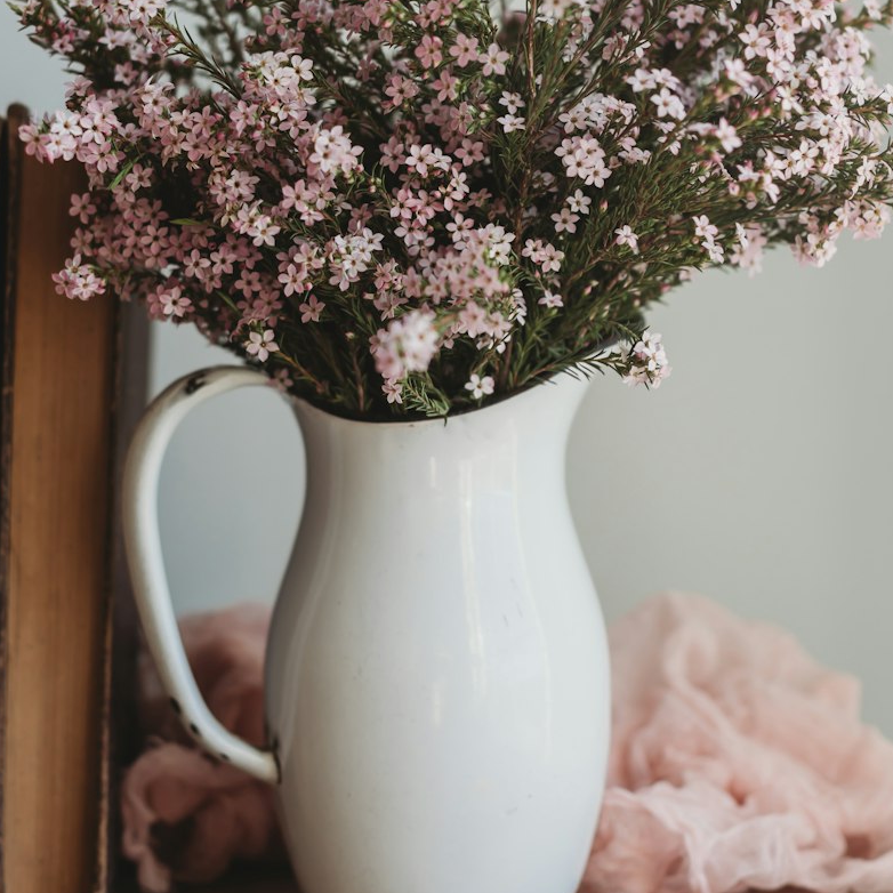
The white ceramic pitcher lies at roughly 69 centimeters from the camera.
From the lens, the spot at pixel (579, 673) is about 72 centimeters away.
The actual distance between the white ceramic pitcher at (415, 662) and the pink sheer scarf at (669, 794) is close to 13 centimeters.
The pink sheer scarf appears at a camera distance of 77 centimeters.
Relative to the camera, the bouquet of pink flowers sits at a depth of 66 centimeters.
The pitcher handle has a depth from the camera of 71 centimeters.
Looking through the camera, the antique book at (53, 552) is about 74 centimeters away.
